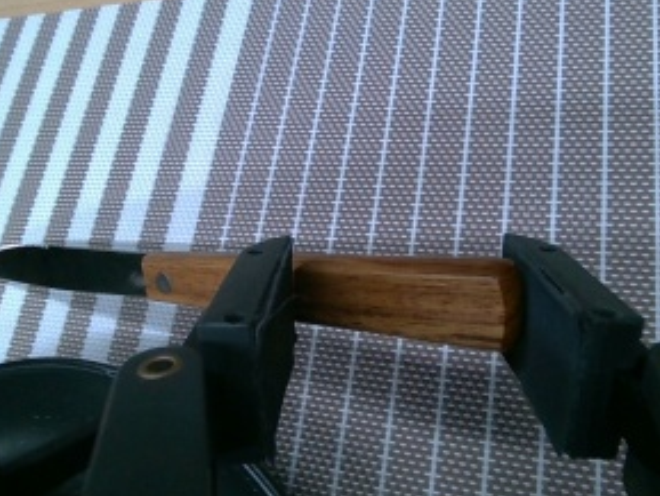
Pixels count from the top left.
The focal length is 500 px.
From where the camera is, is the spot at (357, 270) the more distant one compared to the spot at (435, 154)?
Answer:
no
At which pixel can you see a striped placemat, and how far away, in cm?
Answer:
(512, 113), 15 cm
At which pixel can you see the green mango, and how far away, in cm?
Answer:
This image doesn't seem to have a green mango in it.
